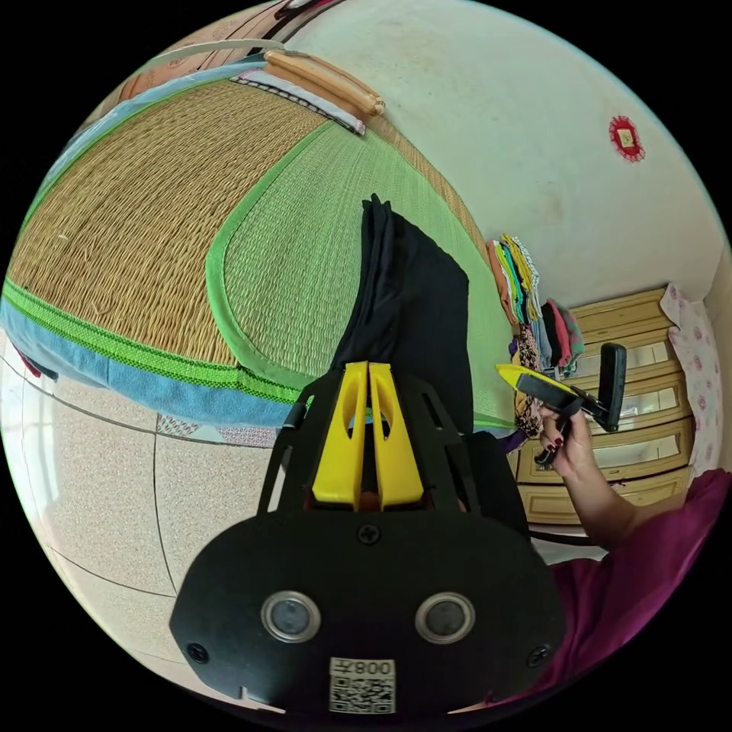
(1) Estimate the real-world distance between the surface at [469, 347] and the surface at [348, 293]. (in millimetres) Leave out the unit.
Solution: 379
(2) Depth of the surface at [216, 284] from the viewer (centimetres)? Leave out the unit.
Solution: 14.3
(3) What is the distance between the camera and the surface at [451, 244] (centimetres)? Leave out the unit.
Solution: 59.1
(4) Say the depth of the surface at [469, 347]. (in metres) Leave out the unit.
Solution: 0.508
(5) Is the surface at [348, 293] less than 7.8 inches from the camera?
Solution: no
